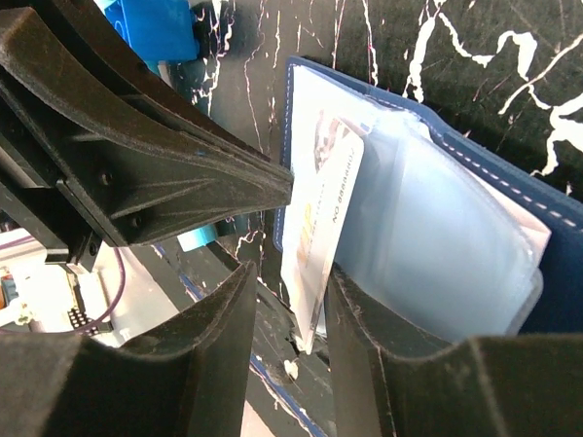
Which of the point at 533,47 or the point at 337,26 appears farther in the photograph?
the point at 337,26

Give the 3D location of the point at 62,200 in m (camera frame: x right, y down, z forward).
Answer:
(-0.092, -0.007, 0.153)

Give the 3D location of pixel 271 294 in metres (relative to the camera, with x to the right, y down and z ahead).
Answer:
(-0.013, 0.050, 0.252)

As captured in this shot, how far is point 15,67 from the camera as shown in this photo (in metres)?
0.10

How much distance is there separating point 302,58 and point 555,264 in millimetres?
123

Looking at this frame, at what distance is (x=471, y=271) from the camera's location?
0.11m

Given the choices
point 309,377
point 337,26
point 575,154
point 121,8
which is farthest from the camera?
point 309,377

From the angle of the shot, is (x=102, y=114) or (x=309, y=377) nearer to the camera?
(x=102, y=114)

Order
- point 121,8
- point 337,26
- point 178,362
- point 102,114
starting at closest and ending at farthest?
point 178,362
point 102,114
point 337,26
point 121,8

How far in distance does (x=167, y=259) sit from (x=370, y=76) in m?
0.31

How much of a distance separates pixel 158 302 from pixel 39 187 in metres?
0.36

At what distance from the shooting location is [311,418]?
0.26 metres

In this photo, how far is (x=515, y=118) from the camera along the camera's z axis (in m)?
0.11

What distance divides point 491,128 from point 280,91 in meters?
0.10

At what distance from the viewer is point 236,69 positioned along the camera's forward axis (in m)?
0.21

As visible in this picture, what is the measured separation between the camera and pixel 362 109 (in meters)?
0.13

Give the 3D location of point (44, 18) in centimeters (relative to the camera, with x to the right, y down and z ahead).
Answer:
(-8.1, -6.5, 12.4)

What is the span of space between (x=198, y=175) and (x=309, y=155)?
0.05 metres

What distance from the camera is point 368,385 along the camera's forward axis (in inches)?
2.44

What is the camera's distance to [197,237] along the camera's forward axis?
26.4cm

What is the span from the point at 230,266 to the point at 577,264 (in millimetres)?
230

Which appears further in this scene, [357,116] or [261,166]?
[261,166]

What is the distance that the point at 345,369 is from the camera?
0.09 m
